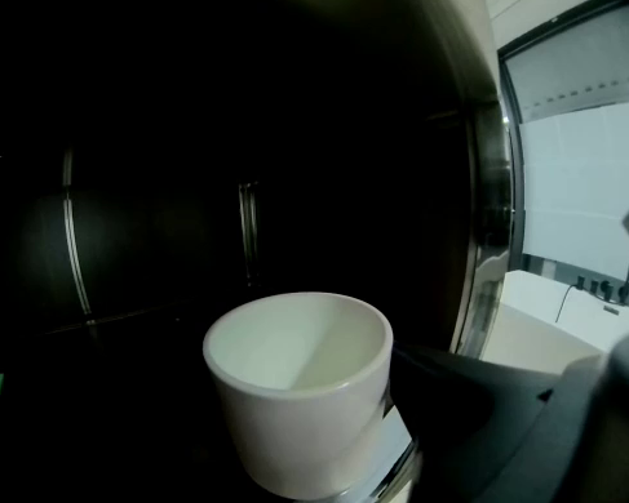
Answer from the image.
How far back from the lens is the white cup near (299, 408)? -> I'd say 5.3cm.
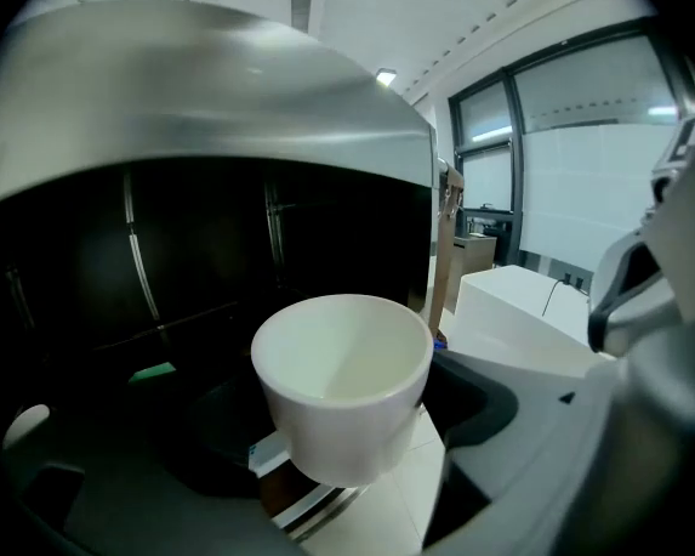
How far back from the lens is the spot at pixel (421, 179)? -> I'd say 16.7cm.
